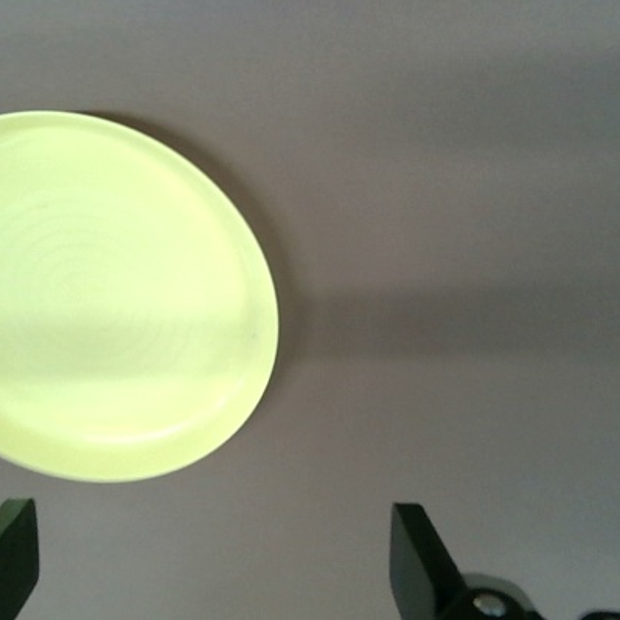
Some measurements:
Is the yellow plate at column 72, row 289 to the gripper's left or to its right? Left.
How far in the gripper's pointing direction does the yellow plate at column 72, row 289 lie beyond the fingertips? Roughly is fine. About 13 centimeters.
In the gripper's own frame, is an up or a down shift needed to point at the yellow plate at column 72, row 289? Up.
